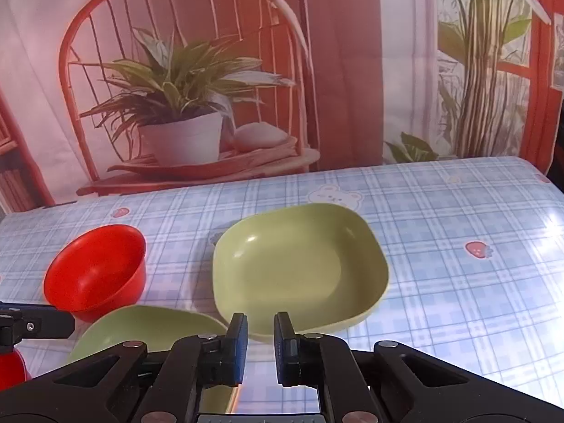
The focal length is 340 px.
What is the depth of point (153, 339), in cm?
27.0
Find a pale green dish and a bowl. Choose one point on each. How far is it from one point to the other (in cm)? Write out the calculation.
Pale green dish: pixel (155, 325), depth ~ 26.9 cm
Bowl: pixel (312, 262), depth ~ 32.3 cm
Offset in the image plane ~ 14.5 cm
Depth offset = 32.3 - 26.9 = 5.4 cm
Straight-line distance = sqrt(offset in the image plane**2 + depth offset**2) = sqrt(14.5**2 + 5.4**2) = 15.5 cm
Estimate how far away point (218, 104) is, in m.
0.500
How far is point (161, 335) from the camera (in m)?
0.268
